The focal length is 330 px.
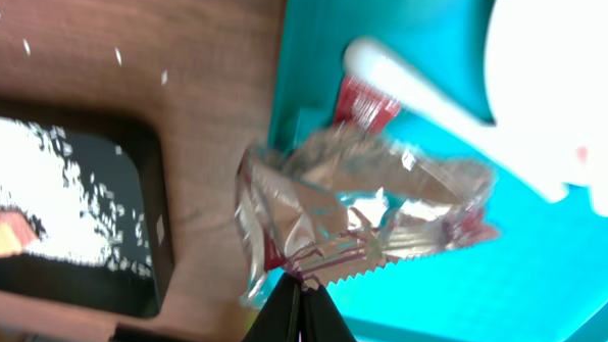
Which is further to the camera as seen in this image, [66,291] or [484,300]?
[66,291]

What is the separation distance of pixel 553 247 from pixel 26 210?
44.1 cm

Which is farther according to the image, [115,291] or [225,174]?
[115,291]

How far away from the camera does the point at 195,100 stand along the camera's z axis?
0.22m

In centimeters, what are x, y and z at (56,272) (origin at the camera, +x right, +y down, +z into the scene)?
(-24.4, 9.9, 32.1)

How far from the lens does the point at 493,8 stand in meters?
0.17

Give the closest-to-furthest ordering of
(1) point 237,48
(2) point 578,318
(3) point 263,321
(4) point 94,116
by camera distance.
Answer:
(3) point 263,321, (1) point 237,48, (4) point 94,116, (2) point 578,318

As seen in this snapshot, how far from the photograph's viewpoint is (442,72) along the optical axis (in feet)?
0.63

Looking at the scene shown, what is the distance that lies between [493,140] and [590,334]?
21.6cm

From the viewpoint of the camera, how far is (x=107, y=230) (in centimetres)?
29.6

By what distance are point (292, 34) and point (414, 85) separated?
0.246ft

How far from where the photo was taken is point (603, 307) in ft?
0.89

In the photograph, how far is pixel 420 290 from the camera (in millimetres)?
287

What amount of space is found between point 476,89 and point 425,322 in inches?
8.65

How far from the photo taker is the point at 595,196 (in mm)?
187

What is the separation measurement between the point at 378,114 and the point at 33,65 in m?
0.24

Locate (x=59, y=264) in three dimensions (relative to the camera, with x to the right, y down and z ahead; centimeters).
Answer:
(-24.4, 9.4, 32.6)

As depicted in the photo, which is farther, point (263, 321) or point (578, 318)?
point (578, 318)

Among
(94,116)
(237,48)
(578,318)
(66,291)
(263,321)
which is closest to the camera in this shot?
(263,321)

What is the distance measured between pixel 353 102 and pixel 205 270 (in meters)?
0.21

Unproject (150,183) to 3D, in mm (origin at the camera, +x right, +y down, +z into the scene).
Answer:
(-108, 9, 231)

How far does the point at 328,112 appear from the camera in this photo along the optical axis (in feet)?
0.69

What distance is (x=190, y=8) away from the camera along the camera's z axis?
7.59 inches
